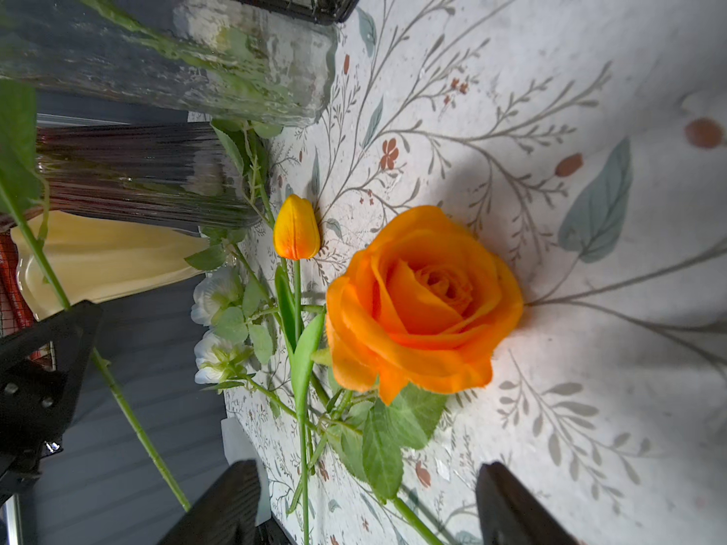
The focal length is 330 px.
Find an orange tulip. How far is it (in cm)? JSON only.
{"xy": [297, 243], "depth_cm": 24.4}
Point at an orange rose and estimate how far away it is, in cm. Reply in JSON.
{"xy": [425, 298], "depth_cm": 11.2}
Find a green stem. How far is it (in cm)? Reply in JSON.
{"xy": [405, 512], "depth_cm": 19.4}
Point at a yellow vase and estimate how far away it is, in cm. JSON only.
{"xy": [113, 259], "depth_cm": 41.3}
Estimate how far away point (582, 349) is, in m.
0.110
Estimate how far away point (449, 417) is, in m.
0.164
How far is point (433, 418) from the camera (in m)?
0.157
